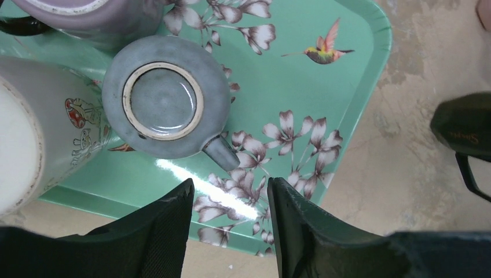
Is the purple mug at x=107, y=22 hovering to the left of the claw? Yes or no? yes
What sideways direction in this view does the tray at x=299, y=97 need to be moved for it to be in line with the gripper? left
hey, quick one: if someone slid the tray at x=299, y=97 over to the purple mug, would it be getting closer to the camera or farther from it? closer
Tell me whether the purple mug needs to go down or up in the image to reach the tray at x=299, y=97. down
